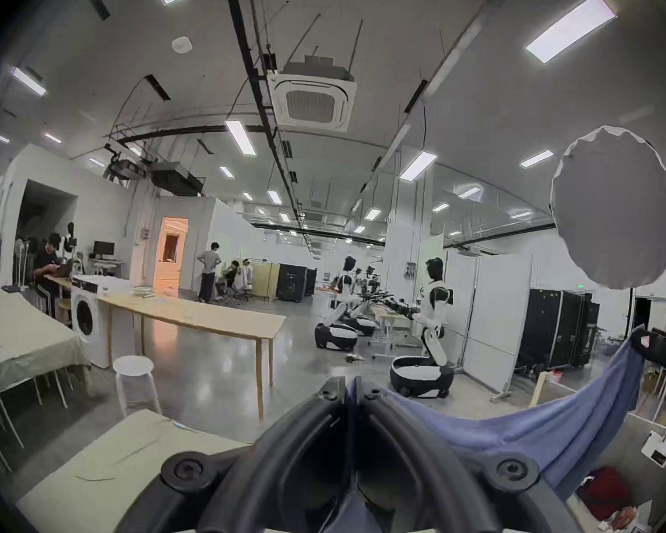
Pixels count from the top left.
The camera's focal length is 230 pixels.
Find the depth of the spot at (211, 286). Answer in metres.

5.53

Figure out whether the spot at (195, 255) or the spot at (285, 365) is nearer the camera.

spot at (285, 365)

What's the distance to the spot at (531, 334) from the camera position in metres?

2.88

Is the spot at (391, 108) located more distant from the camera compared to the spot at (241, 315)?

yes

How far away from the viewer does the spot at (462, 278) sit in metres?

3.25

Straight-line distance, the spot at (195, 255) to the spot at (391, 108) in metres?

6.47

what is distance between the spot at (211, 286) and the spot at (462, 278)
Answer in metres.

5.86

